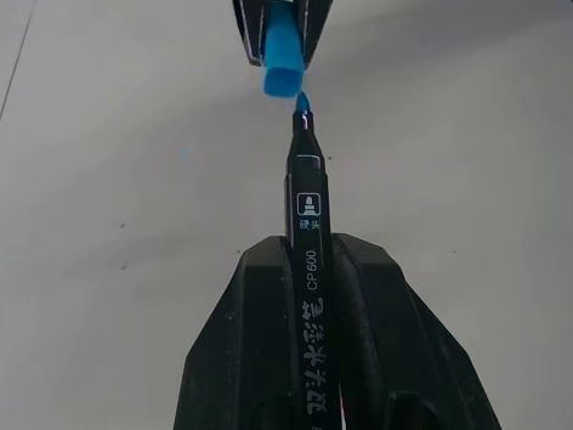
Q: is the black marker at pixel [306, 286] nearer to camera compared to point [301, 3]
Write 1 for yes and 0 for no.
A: 1
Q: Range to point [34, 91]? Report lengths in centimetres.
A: About 33.9 cm.
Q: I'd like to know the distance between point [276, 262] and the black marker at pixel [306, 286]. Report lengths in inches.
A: About 0.3 in.
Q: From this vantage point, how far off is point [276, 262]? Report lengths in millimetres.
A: About 81 mm.
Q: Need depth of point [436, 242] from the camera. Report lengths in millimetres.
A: About 210 mm.
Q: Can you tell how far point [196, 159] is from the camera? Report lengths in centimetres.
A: About 26.5 cm.
